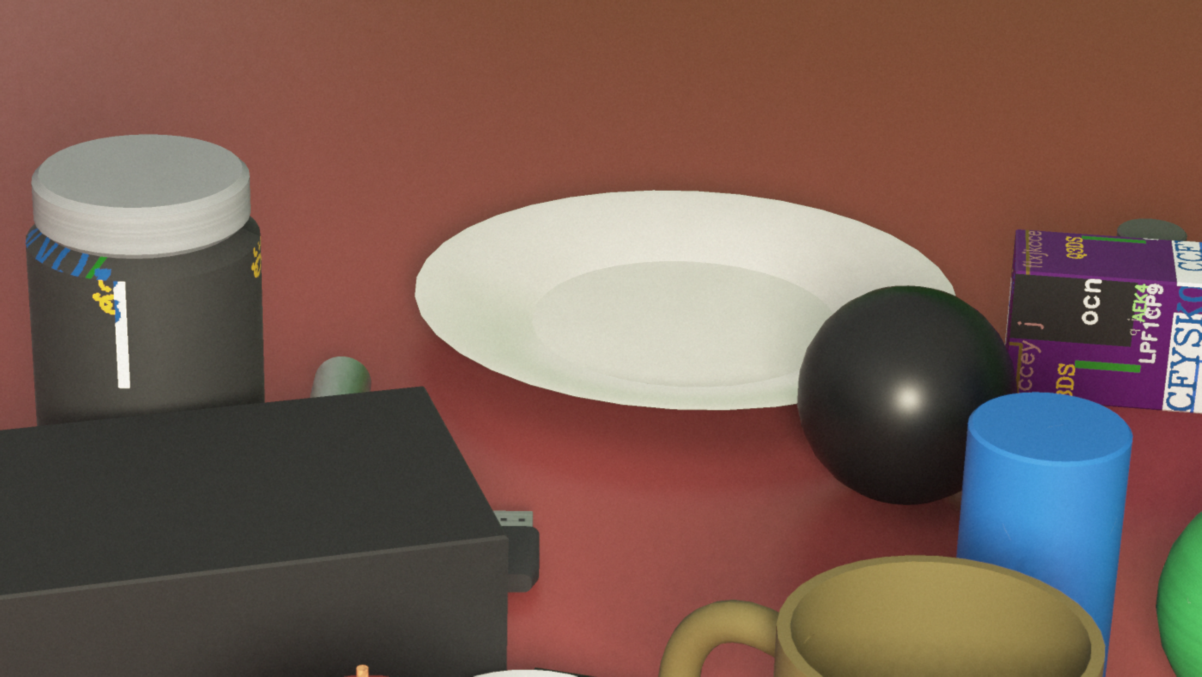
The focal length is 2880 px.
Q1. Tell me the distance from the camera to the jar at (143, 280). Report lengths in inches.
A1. Around 31.1 in.

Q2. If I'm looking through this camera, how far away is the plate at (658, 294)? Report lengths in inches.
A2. Around 39.6 in.

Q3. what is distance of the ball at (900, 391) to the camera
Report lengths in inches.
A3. Around 32.9 in.

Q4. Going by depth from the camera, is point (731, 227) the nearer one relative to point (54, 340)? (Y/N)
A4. N.

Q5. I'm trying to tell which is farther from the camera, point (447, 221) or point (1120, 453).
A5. Point (447, 221).

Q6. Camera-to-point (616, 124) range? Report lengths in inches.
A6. Around 46.1 in.

